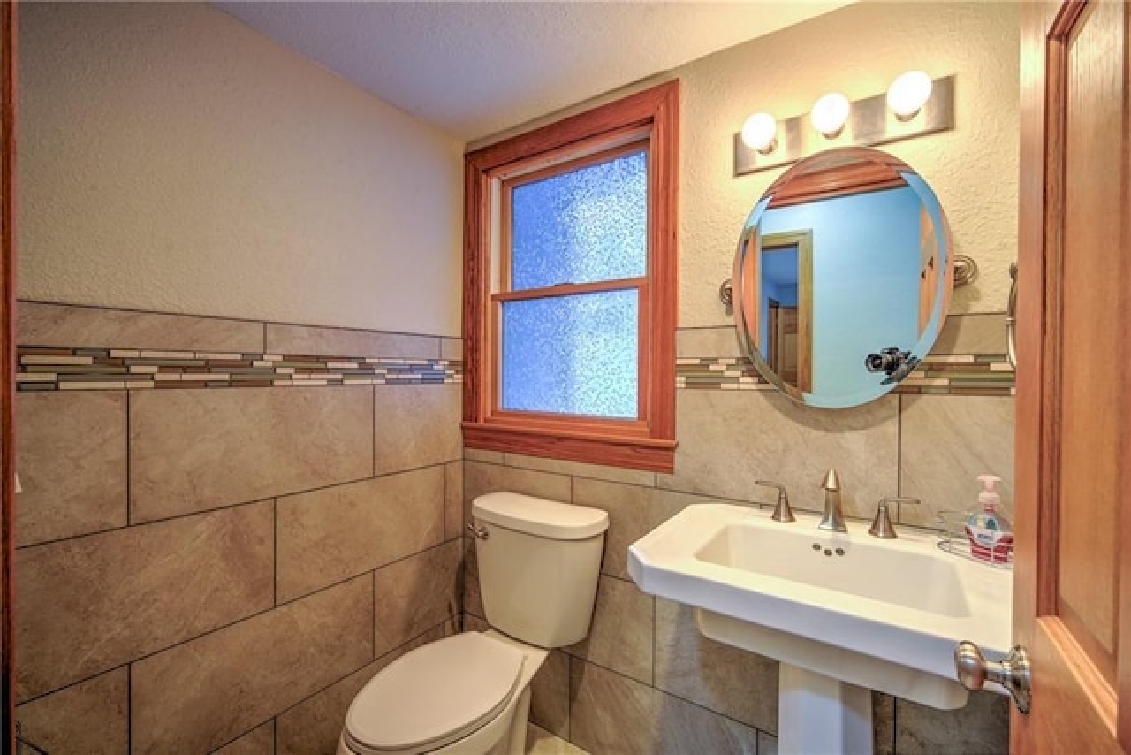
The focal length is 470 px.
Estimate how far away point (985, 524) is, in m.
0.984
